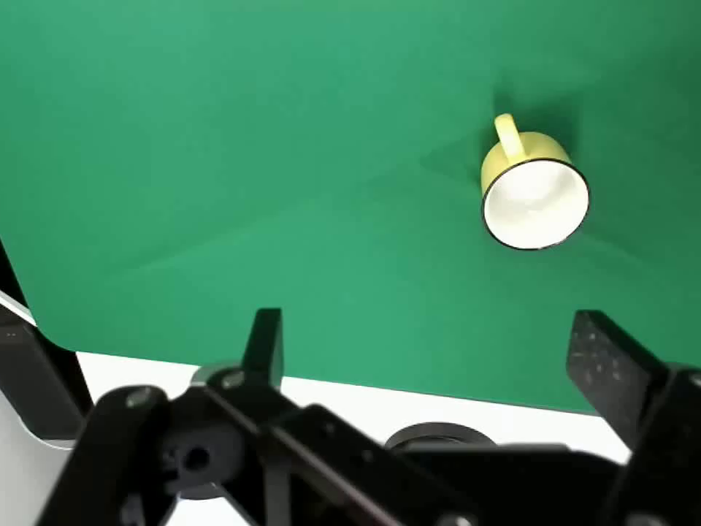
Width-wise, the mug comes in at 4.1 in.
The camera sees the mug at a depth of 21.9 in.
